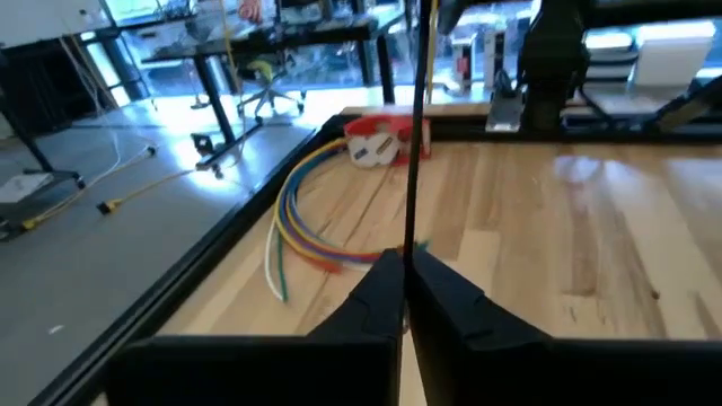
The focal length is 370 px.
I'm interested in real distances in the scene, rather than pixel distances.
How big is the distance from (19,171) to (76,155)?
0.524 metres

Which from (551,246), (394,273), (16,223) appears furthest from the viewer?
(16,223)

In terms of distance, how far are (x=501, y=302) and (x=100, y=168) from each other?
3.680m

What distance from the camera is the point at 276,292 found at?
383 millimetres

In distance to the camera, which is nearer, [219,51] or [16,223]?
[219,51]

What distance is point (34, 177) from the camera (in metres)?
2.787

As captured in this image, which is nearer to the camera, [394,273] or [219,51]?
[394,273]

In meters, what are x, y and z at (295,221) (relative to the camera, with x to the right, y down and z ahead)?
(-0.089, 0.020, 0.473)

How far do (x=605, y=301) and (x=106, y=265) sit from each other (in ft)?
7.498

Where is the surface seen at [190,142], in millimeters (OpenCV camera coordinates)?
(-1575, -577, 3291)

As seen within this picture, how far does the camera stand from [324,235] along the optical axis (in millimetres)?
457

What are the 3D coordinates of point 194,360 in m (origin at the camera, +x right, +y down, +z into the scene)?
(-0.016, 0.015, 0.035)

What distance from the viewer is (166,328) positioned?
14.46 inches

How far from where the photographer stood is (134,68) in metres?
4.158

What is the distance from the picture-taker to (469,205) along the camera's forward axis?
1.506 feet

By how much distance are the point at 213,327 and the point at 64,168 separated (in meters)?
3.828

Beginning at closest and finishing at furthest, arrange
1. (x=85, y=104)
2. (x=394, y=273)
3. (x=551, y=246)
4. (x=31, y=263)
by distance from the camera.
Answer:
1. (x=394, y=273)
2. (x=551, y=246)
3. (x=31, y=263)
4. (x=85, y=104)

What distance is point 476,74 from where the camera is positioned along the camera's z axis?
10.520 ft

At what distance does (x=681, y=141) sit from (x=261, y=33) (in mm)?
2103

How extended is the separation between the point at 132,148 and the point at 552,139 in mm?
3782

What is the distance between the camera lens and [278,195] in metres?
0.545

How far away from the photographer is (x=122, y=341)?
33.8 cm
